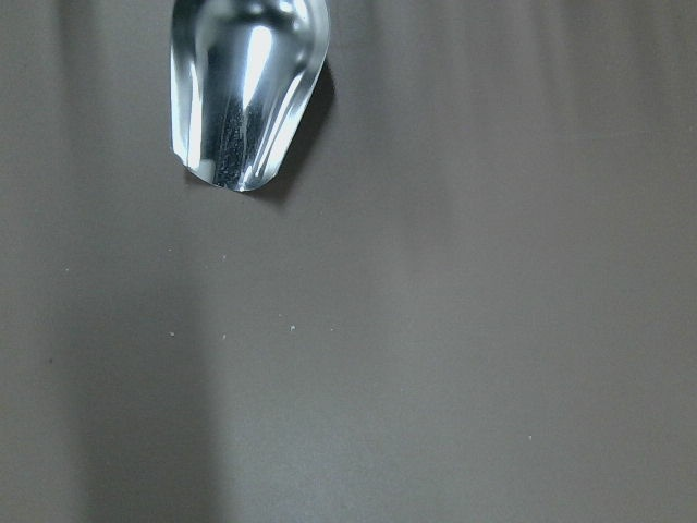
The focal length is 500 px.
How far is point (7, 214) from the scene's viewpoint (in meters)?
0.329

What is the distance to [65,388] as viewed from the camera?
328 mm

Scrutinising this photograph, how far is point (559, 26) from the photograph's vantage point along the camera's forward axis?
0.367 meters

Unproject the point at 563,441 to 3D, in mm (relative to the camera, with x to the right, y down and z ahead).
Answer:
(151, 129, 357)

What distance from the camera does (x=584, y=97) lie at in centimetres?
36.7

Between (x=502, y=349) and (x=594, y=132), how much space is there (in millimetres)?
171

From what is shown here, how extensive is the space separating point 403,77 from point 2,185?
0.913 ft

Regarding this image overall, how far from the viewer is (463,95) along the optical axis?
359mm

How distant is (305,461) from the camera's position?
1.116 ft

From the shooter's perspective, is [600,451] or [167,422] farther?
[600,451]

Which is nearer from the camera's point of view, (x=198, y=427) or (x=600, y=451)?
(x=198, y=427)

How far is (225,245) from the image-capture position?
341mm

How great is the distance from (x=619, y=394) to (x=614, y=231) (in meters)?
0.118

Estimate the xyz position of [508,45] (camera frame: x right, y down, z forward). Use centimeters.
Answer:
(11.4, -15.5, 36.3)

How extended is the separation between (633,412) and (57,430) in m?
0.396

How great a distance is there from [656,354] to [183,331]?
1.100 feet

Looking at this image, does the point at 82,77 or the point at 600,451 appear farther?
the point at 600,451

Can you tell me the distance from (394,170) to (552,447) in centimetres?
22.5

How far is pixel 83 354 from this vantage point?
0.330 metres

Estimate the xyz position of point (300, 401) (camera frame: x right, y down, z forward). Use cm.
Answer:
(-3.4, 9.6, 34.1)

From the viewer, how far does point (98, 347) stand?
33.1 centimetres
